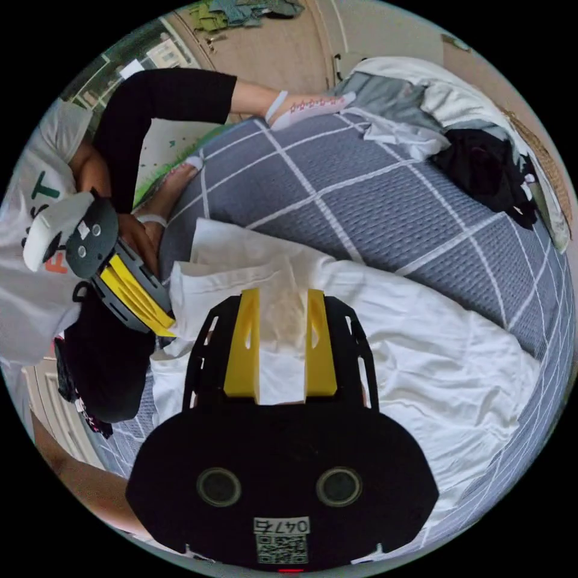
Q: Which one's further back, the spot at (378, 247) or the spot at (328, 190)?
A: spot at (328, 190)
Q: What is the depth value of the spot at (235, 211), in centimeters? Round it. Number only.
A: 26
Q: is the spot at (433, 365) nearer to camera compared to the spot at (215, 233)
A: yes
Q: Is it the spot at (426, 358) or the spot at (225, 214) that's closer to the camera?
A: spot at (426, 358)
Q: Tell me how far it is between the spot at (426, 358) and the spot at (328, 190). Measure in centimeters. Round it. Number only.
A: 26
Q: If you stretched a string from the spot at (235, 211) straight to the spot at (433, 365), how long would it be, in centimeters? Round it. Number only.
A: 37
